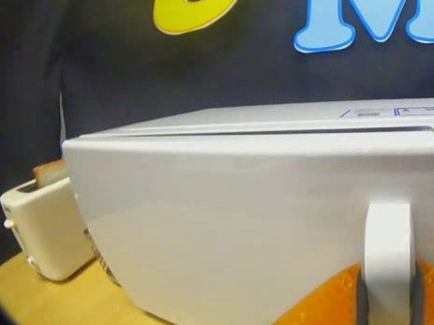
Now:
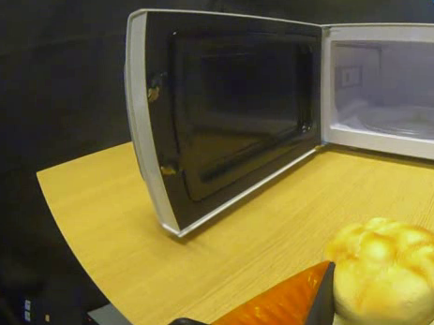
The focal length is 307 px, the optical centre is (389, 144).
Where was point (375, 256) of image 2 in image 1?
out of view
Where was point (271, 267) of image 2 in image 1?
out of view
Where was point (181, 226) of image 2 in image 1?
out of view
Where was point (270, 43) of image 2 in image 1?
out of view
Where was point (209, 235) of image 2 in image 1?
out of view
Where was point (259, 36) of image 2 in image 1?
out of view
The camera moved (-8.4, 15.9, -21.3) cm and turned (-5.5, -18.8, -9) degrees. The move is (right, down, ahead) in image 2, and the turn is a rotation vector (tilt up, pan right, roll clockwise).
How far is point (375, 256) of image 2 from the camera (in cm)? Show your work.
Same point in image 1: out of view, so can't triangulate
Estimated depth ≈ 12.8 cm
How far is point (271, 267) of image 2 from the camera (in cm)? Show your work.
Same point in image 1: out of view, so can't triangulate
Estimated depth ≈ 23.7 cm
